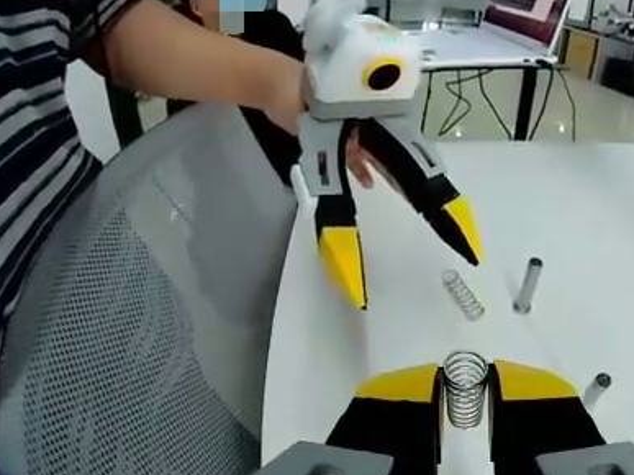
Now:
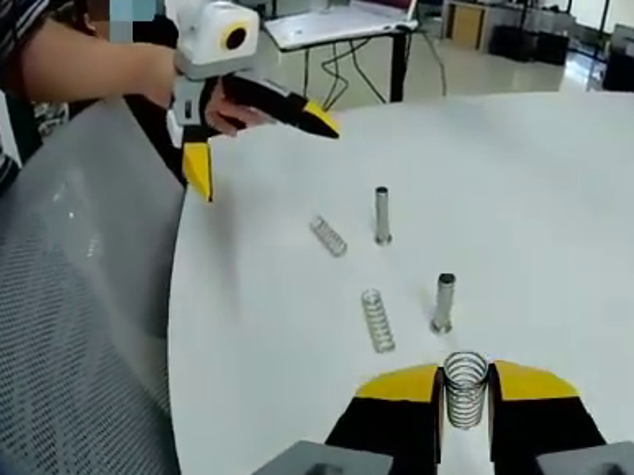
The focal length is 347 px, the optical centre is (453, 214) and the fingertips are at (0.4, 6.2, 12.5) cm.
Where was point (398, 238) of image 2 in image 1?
[536, 309]
